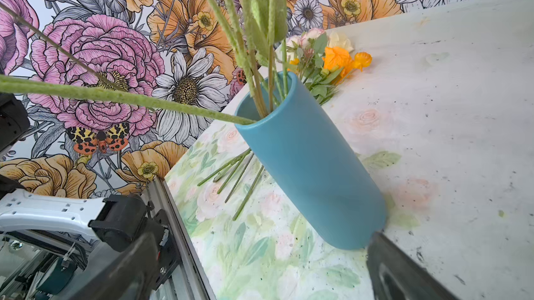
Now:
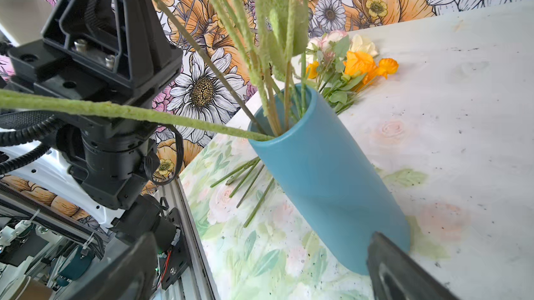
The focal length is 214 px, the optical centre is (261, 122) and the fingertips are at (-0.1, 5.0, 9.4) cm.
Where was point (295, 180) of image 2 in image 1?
[281, 162]
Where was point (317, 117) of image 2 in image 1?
[299, 99]
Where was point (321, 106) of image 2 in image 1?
[302, 89]
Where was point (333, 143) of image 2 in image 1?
[313, 123]
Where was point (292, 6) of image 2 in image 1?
out of view
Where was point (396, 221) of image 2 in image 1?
[375, 200]
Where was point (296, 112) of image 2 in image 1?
[279, 98]
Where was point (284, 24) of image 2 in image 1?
[264, 12]
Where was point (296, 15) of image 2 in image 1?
[276, 3]
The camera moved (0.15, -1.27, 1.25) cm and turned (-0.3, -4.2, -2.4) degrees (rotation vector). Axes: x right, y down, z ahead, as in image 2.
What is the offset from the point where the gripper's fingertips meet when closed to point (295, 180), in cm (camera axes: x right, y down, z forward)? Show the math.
In image 1: (281, 162)
Lens distortion: small, but non-square pixels can throw off triangulation
Depth by eye ≈ 17.5 cm
Right of the camera ≈ 2.7 cm
Down from the camera ≈ 4.4 cm
From the fingertips = (right, down, depth) - fingertips = (2.7, 4.4, 17.5) - (-0.1, 5.0, 9.4) = (2.8, -0.6, 8.1) cm
Between the fingers? no
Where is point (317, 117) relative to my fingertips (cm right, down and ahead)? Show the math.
In image 1: (299, 99)
Lens distortion: small, but non-square pixels can throw off triangulation
Depth by eye ≈ 15.8 cm
Right of the camera = (x - centre x) · depth / focal length = (317 - 261) · 15.8 / 214 = 4.1 cm
Down from the camera = (y - centre y) · depth / focal length = (117 - 122) · 15.8 / 214 = -0.4 cm
From the fingertips = (right, down, depth) - fingertips = (4.1, -0.4, 15.8) - (-0.1, 5.0, 9.4) = (4.2, -5.4, 6.4) cm
Between the fingers? no
